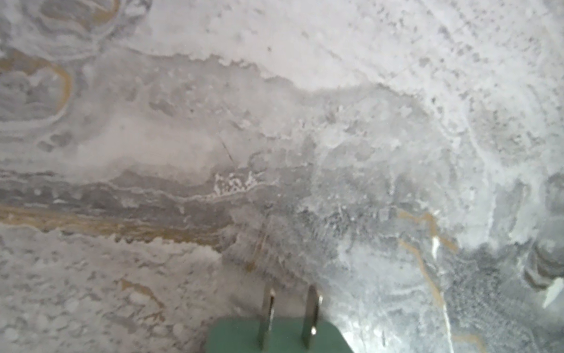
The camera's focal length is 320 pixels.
The photo places point (71, 82) at a depth of 7.6 cm.
The depth at point (351, 139) is 9.6 cm.
Seen from the camera, point (242, 221) lies at a depth of 9.0 cm.
The distance from the camera to point (30, 165) is 7.6 cm.
